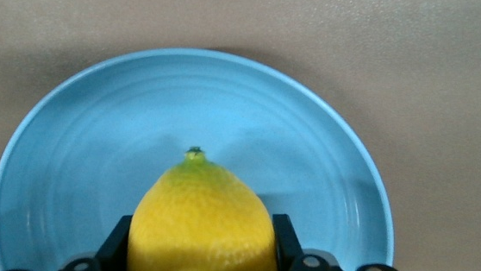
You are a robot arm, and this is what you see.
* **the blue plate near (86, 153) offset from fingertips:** left by 0.06 metres; up by 0.03 metres; forward by 0.02 metres
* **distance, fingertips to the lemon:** 0.06 metres
